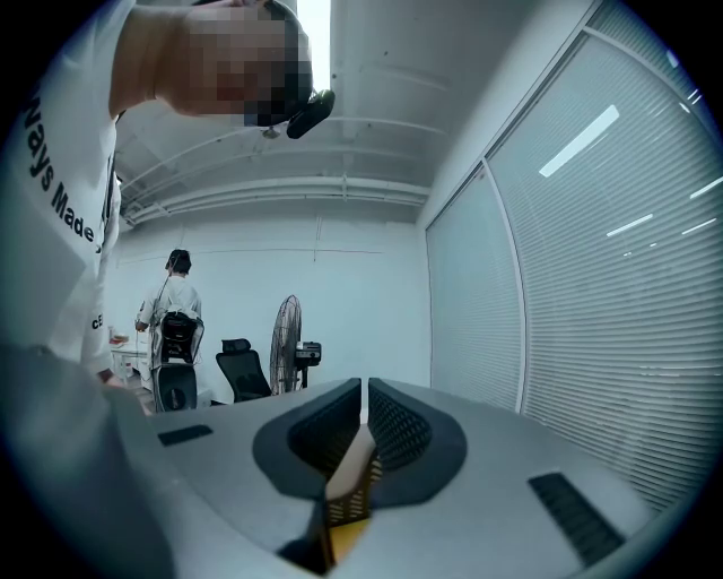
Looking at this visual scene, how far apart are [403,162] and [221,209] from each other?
3.11 metres

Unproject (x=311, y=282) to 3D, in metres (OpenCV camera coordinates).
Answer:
(-0.649, -0.102, 2.106)

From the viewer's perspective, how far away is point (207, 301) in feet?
6.39

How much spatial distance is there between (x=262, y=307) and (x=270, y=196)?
56.97 inches

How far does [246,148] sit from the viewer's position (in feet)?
6.02

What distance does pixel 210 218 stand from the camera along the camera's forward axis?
7.262 ft

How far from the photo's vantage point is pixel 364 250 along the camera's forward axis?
2.25m

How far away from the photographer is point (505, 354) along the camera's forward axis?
83.8 cm

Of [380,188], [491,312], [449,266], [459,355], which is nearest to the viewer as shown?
[491,312]

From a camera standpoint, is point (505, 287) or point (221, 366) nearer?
point (505, 287)

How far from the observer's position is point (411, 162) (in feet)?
7.33

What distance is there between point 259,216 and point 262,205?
0.718 feet

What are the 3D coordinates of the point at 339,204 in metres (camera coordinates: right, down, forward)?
(-0.348, -1.303, 2.408)

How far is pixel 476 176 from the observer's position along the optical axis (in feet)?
3.55

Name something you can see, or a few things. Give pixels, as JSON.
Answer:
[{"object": "person", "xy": [179, 292]}]

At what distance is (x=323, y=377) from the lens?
6.121ft

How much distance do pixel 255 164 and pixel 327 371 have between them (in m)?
3.34

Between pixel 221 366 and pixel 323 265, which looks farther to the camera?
pixel 323 265
